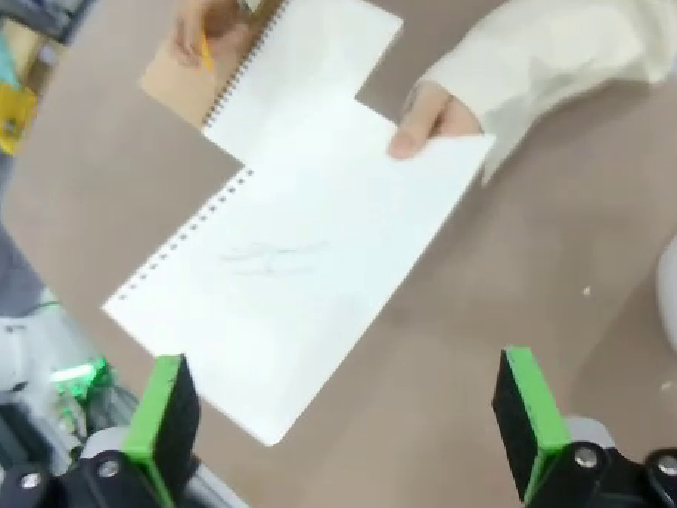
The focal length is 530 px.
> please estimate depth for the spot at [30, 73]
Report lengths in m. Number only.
1.780
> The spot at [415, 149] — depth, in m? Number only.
0.336
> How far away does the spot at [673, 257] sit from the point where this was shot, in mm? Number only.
341
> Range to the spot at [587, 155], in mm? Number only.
419
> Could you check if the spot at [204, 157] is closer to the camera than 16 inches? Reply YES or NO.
NO
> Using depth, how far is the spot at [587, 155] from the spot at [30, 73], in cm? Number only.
207.0
